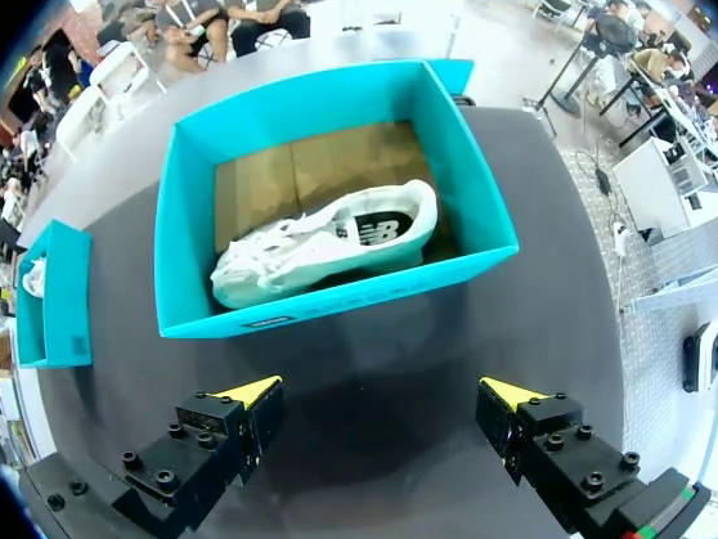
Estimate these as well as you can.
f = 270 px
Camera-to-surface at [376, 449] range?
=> About 31.3 cm
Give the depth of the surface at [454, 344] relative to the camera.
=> About 34.3 cm
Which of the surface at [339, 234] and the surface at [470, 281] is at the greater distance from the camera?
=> The surface at [470, 281]
